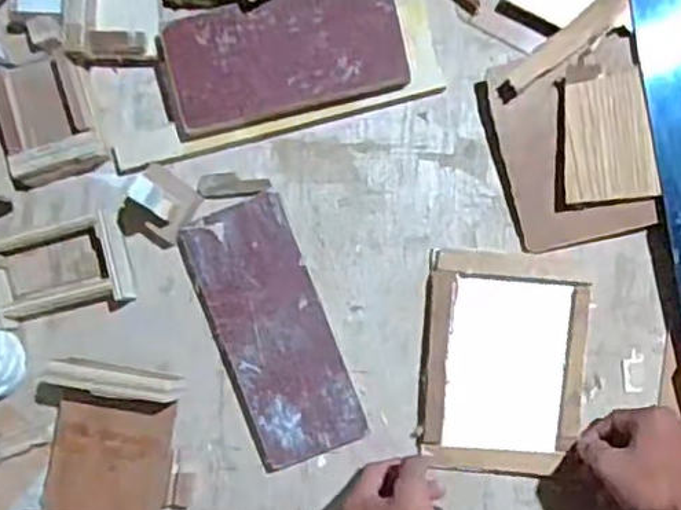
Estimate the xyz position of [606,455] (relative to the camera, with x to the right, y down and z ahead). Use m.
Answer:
(0.199, 0.150, 0.560)

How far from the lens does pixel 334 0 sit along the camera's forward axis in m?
0.670

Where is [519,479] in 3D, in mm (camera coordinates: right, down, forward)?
(156, 196, 655)

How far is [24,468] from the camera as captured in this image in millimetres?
689

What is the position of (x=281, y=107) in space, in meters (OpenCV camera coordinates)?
(-0.047, -0.119, 0.675)

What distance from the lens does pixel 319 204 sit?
692 mm

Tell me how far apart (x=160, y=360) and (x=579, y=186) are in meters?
0.389

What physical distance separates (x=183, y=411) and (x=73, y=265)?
16.4 centimetres

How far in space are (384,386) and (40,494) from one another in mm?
319

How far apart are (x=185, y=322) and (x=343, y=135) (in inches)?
8.39

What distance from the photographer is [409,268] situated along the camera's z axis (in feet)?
2.215

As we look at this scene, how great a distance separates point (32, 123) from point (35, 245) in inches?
4.06

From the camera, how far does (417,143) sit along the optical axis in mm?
687

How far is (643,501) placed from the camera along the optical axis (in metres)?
0.521

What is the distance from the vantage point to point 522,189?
657mm

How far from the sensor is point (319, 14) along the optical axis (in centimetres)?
67.3

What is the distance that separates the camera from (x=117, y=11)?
0.707 m

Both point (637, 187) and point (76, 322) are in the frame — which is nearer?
point (637, 187)

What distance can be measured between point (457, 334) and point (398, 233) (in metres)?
0.102
